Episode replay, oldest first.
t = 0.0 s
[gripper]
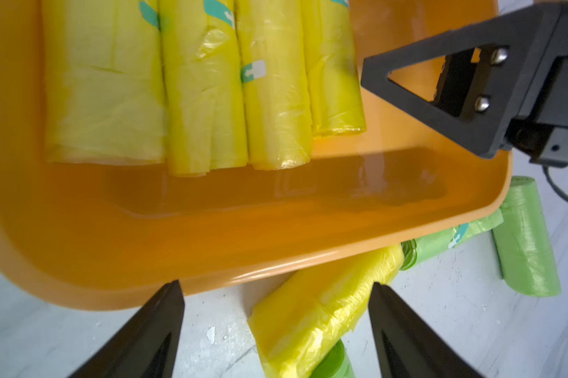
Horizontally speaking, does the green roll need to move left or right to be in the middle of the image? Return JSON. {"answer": "left"}
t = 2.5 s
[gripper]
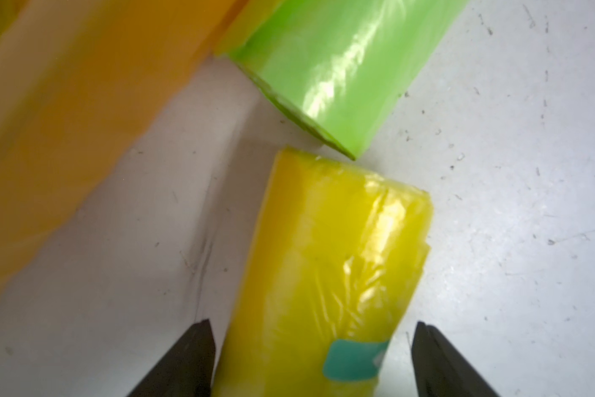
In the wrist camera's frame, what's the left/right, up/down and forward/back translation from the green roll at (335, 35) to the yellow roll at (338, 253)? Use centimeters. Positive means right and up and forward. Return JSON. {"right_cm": 0.1, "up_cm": -5.0, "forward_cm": 0.4}
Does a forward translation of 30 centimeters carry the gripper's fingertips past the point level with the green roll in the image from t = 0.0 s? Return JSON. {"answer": true}
